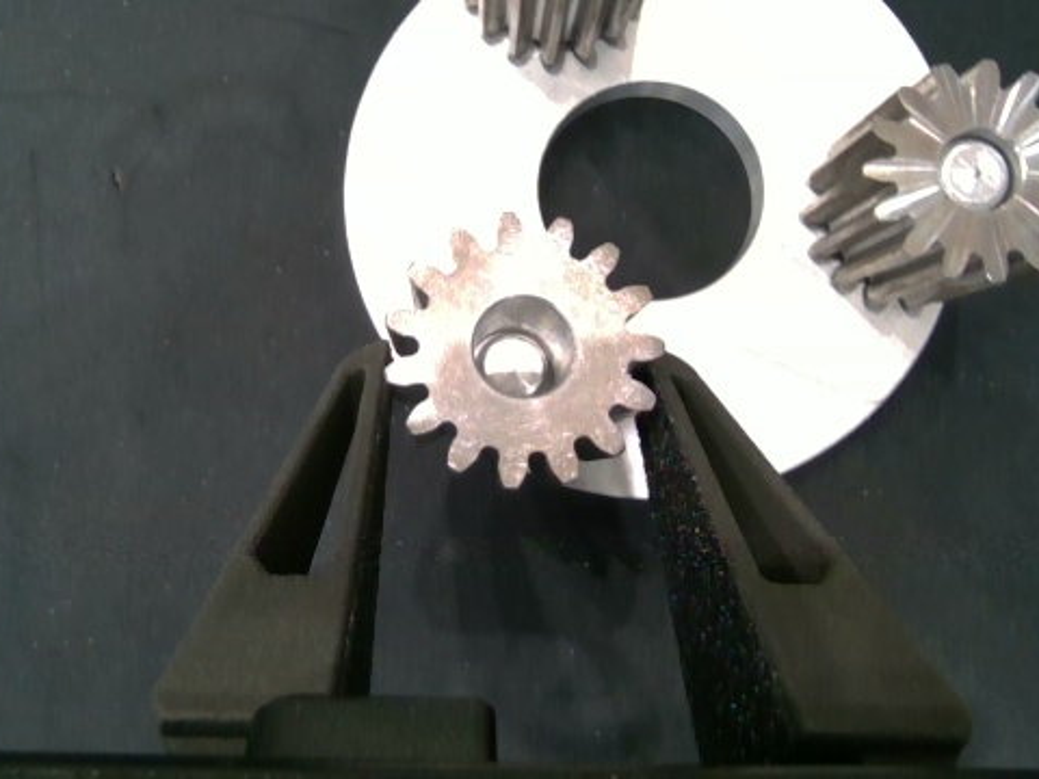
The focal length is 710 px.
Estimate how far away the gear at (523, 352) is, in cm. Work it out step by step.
Actual span ≈ 3.6 cm
Endpoints: (489, 252), (568, 479)
Span in the image = √((568 - 489)² + (479 - 252)²) = 240 px
Depth = focal length × actual span / span in the image = 710 × 3.6 / 240 = 10.7 cm
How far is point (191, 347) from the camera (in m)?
0.17
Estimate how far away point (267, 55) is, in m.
0.18
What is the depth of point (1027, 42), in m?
0.17
